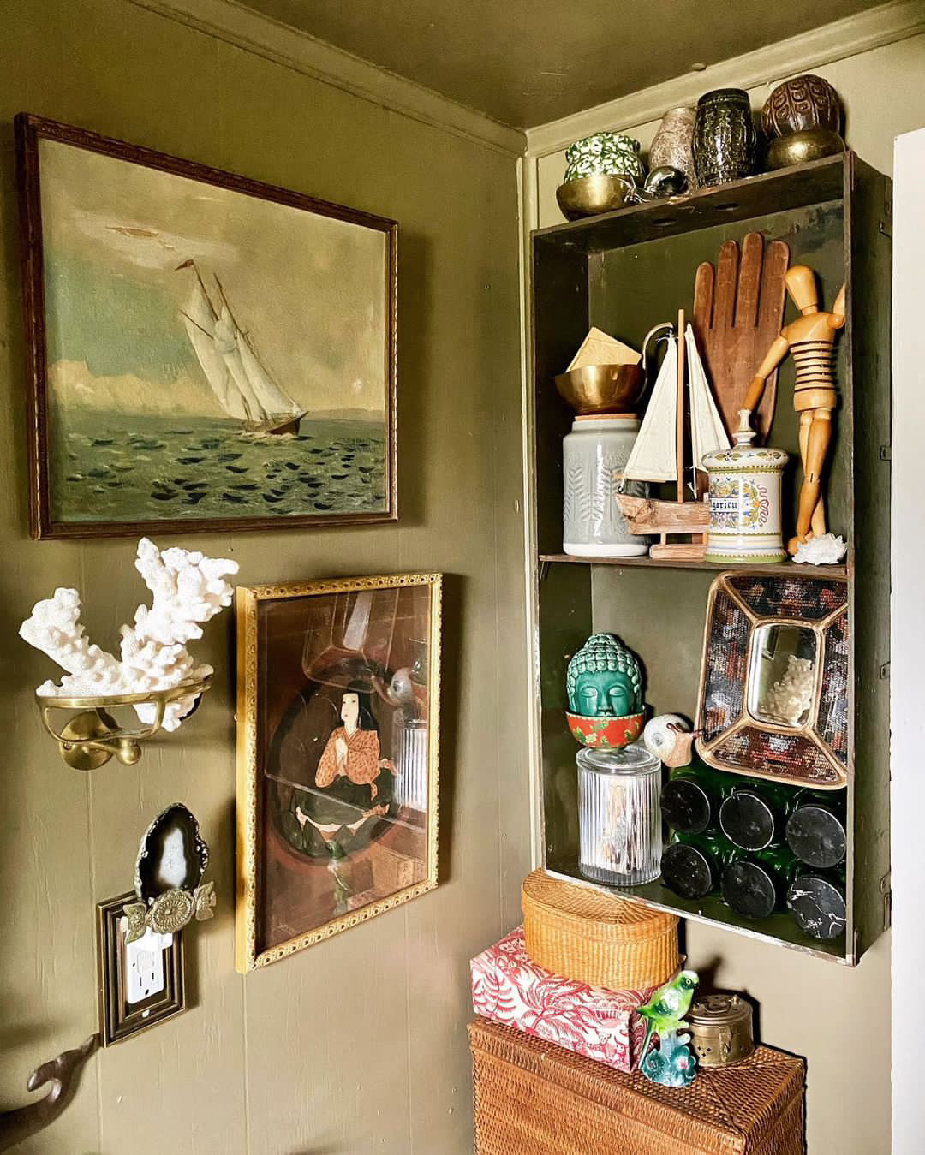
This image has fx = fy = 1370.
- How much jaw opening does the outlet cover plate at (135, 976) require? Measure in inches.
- Approximately 3.2 inches.
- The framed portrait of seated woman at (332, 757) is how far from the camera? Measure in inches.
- Depth: 57.5 inches.
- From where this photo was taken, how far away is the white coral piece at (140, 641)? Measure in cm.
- It's about 122.5 centimeters away.
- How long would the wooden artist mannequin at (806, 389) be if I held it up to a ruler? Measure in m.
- around 0.286 meters
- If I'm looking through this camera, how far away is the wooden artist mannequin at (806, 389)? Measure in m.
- Looks like 1.424 meters.
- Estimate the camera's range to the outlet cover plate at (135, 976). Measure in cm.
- Roughly 131.9 centimeters from the viewpoint.
